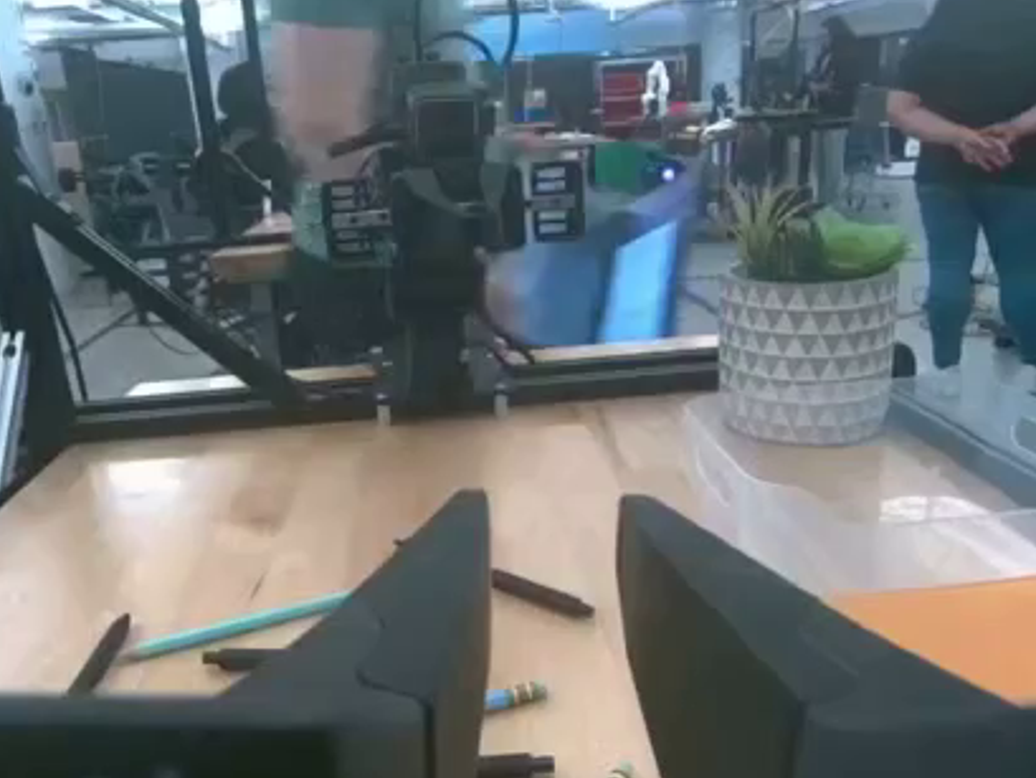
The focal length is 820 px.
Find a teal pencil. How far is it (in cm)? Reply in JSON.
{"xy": [196, 639], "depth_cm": 43.4}
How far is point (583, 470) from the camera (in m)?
0.60
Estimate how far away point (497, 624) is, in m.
0.43
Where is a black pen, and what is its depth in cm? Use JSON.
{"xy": [110, 644], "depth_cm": 43.1}
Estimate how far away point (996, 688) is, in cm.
32.9
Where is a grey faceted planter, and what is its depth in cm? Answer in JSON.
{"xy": [809, 330], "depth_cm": 60.6}
